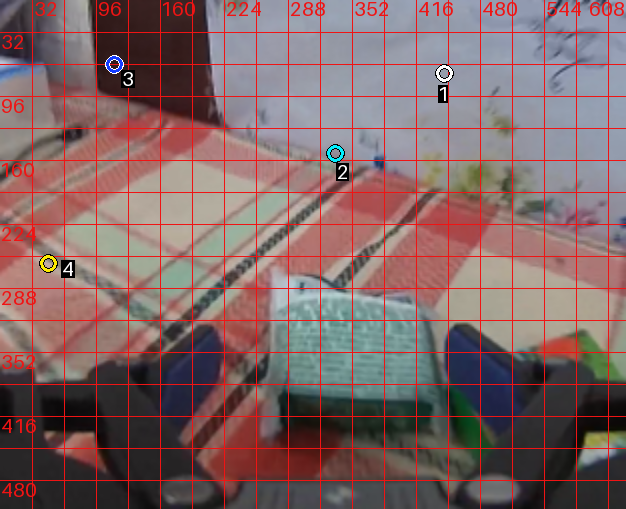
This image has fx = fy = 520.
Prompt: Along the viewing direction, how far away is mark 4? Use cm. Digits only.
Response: 24.2

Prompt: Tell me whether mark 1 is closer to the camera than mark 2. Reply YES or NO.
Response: YES

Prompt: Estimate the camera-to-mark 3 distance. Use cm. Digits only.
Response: 42.6

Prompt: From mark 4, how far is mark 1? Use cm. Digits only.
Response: 23.6

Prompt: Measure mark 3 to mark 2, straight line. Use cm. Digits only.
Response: 23.9

